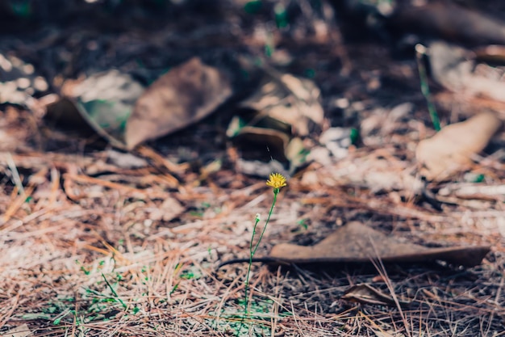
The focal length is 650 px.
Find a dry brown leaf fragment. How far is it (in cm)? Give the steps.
Position in the image: (372, 249)
Endpoints: (273, 247), (488, 250)
Size in pixels = √((488 − 273)² + (250 − 247)²) = 215 px
True size ≈ 13.7 cm
Depth = focal length × true size / size in pixels = 650 × 13.7 / 215 = 41.4 cm
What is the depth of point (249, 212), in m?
0.469
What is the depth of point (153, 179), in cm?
50.4
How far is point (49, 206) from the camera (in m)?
0.463
